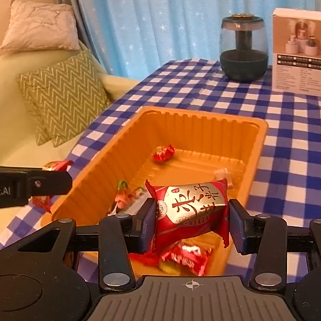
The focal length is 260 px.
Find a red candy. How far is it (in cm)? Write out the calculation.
Position in the image: (163, 152)
Edge pixels: (152, 158), (175, 150)
Size in the image = sqrt((175 - 152)**2 + (158 - 150)**2) = 24 px
Actual size ~ 3.8 cm
Distance from the camera = focal length * actual size / size in the image = 260 * 3.8 / 24 = 41.2 cm
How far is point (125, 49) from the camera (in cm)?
127.1
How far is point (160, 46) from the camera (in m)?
1.105
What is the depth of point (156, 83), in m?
0.685
